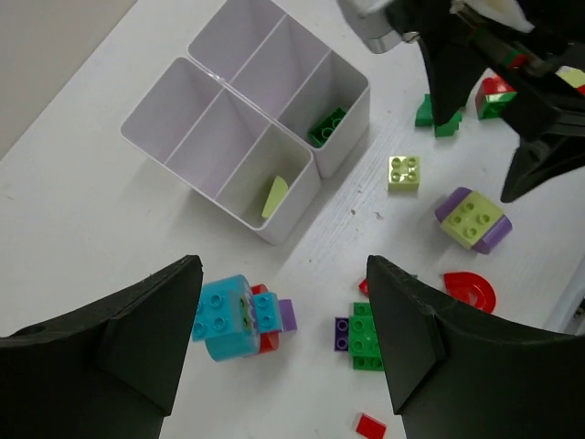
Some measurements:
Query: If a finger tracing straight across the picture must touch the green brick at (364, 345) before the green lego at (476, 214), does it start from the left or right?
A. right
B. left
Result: B
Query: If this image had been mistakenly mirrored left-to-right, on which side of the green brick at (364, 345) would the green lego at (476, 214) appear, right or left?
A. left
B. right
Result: A
